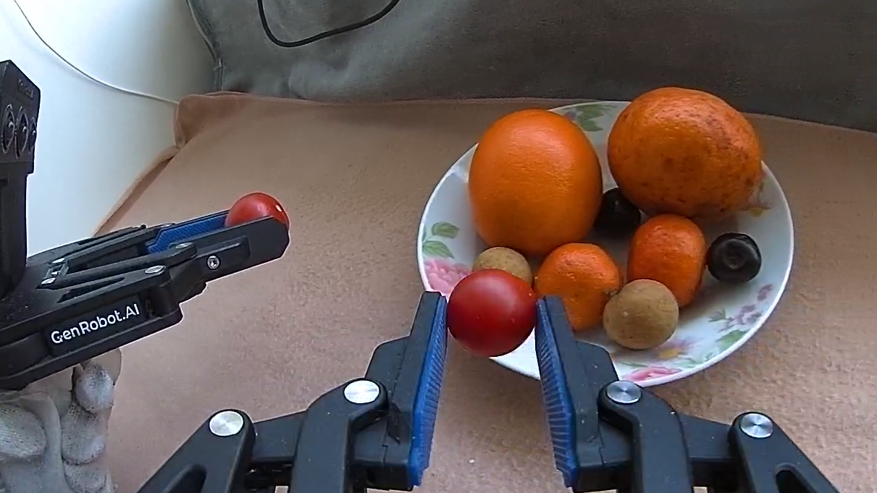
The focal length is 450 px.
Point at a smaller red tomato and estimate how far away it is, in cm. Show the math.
Location: (492, 304)
Edge pixels: (489, 356), (492, 269)
Apparent span = √((492 - 489)² + (356 - 269)²) = 87 px
True span ≈ 2.5 cm
Depth = focal length × true span / apparent span = 450 × 2.5 / 87 = 12.9 cm
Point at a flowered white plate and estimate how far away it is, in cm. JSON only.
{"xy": [722, 317], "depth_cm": 15.5}
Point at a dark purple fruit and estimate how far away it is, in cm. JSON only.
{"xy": [734, 255], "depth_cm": 15.8}
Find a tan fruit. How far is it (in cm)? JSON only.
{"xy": [641, 313], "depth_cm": 14.7}
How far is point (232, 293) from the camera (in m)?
0.26
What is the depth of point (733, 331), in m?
0.14
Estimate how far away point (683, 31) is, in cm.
23.0
